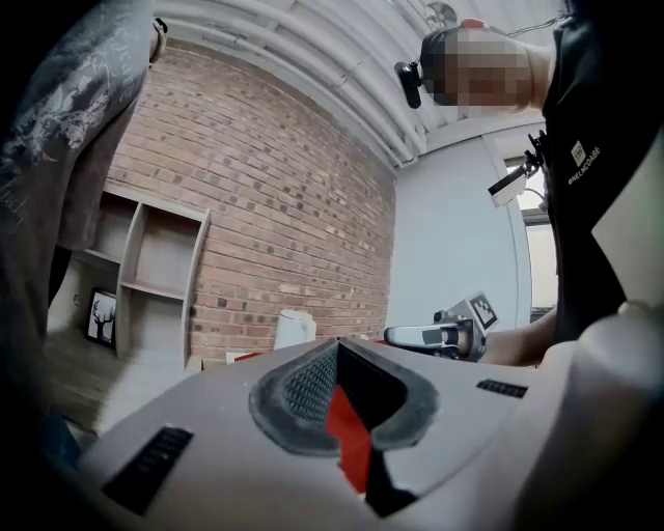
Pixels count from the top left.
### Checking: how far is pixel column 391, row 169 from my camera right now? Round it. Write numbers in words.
one hundred sixty-one centimetres

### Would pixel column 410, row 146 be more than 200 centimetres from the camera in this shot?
no

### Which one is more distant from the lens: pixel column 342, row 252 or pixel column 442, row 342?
pixel column 342, row 252

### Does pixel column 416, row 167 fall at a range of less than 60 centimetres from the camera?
no

